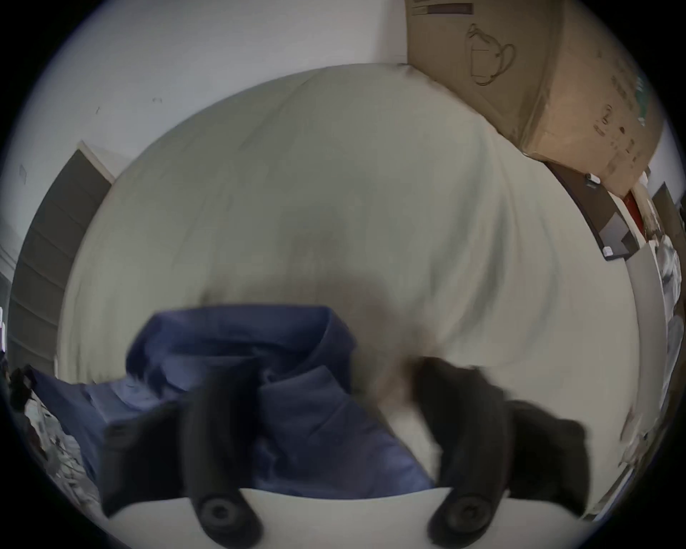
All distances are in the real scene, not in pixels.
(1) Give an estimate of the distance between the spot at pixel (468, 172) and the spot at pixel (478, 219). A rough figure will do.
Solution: ~0.06 meters
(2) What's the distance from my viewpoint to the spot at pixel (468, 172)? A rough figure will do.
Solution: ~0.15 meters
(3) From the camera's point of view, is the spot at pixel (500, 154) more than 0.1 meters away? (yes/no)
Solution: Yes
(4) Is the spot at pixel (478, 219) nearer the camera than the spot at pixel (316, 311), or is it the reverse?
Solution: The spot at pixel (316, 311)
